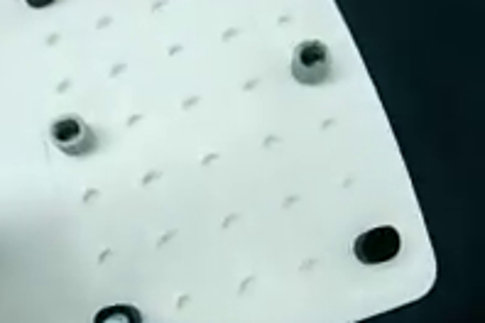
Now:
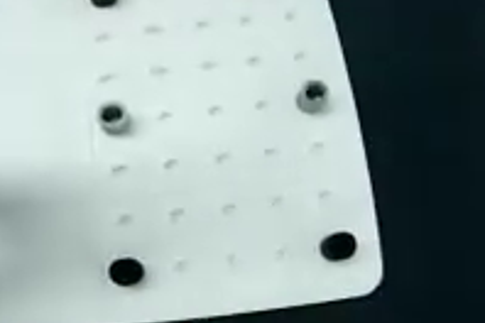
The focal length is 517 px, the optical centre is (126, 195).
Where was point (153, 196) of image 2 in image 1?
[136, 221]
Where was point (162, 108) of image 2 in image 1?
[130, 112]
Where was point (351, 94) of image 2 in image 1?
[356, 51]
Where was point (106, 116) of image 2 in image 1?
[62, 133]
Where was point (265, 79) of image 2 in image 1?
[248, 53]
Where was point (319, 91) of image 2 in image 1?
[317, 55]
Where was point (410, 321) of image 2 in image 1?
[480, 321]
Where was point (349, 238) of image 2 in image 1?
[388, 232]
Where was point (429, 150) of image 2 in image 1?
[464, 104]
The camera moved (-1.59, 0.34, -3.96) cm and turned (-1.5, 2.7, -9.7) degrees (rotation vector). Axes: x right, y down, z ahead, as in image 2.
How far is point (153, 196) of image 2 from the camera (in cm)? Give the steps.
In image 1: (136, 221)
Lens distortion: small
Without the rotation = (136, 221) rotated by (1.5, -2.7, 9.7) degrees = (108, 207)
Shift in x = 108 - 153 = -45 px
Pixels from centre = 108 - 126 = -18 px
Depth = (focal length * move right - pixels from centre * move ahead) / shift = (517 * (-1.59) - (-18) * (-3.96)) / (-45) = (-822.03 - 71.28) / (-45) = -893.31 / (-45) = 19.9 cm
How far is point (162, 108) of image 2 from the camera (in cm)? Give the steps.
In image 1: (130, 112)
Lens distortion: small
Without the rotation = (130, 112) rotated by (1.5, -2.7, 9.7) degrees = (121, 98)
Shift in x = 121 - 162 = -41 px
Pixels from centre = 121 - 126 = -5 px
Depth = (focal length * move right - pixels from centre * move ahead) / shift = (517 * (-1.59) - (-5) * (-3.96)) / (-41) = (-822.03 - 19.8) / (-41) = -841.83 / (-41) = 20.5 cm
